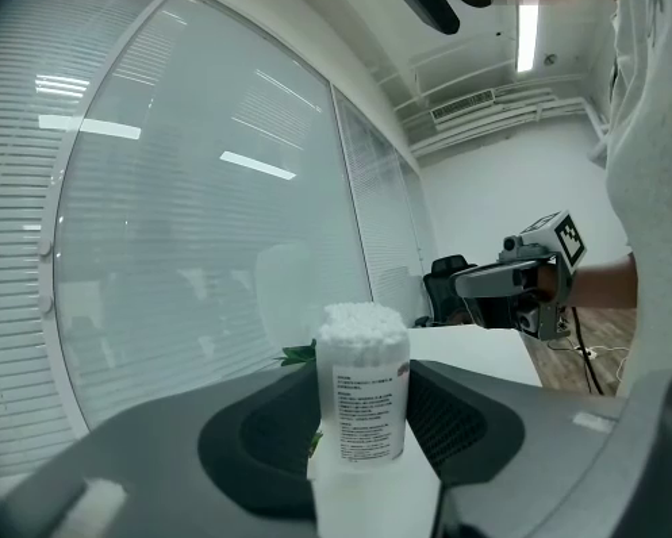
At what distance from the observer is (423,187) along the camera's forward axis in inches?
111.25

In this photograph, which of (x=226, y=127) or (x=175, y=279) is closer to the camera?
(x=175, y=279)

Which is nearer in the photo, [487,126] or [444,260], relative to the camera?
[444,260]

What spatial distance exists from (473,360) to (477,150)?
333.4 cm

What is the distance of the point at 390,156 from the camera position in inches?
69.00

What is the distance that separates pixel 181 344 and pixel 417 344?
0.611 meters

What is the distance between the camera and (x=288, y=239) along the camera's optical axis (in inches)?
26.46

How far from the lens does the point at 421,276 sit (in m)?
1.761

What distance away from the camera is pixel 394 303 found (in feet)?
3.906

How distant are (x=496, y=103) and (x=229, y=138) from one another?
10.471 feet

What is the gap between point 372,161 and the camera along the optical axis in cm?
135.8

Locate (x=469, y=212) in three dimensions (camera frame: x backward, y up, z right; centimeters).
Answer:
(-248.4, 80.7, 189.8)

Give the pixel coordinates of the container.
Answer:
(363, 411)

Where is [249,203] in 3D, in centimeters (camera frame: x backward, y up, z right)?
(-57.2, 19.0, -25.7)

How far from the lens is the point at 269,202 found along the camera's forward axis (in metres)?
0.631

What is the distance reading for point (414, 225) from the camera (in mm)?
1902

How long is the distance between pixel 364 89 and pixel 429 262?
192.0cm

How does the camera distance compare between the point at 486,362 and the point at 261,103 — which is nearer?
the point at 486,362
